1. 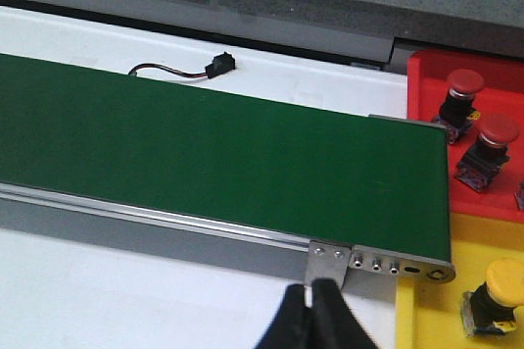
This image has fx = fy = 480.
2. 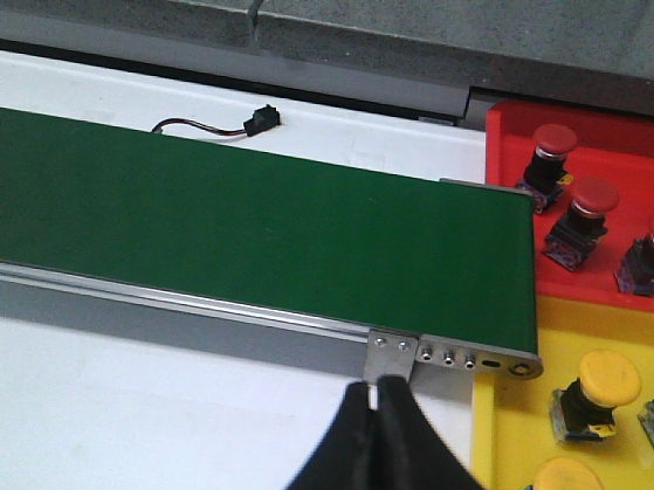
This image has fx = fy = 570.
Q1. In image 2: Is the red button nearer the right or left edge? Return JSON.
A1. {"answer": "right"}

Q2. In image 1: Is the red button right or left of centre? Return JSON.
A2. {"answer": "right"}

